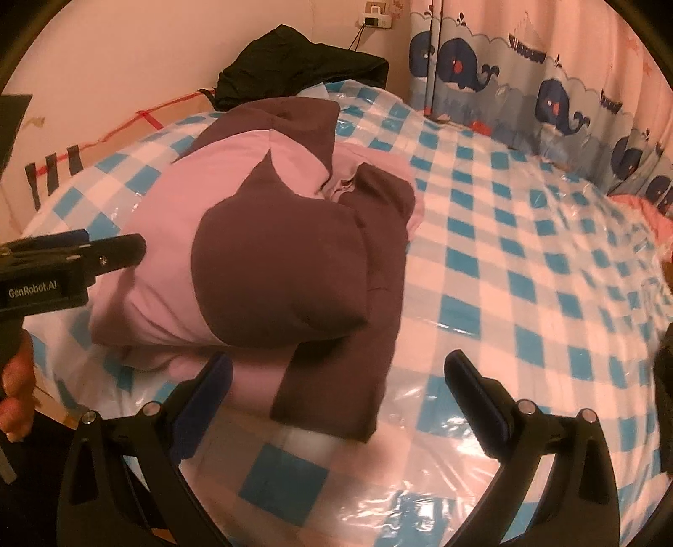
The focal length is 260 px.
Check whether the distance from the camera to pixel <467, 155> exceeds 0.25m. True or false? true
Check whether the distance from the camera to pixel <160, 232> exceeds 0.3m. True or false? false
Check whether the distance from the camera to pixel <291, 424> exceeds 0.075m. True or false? true
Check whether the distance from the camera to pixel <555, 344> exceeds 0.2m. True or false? true
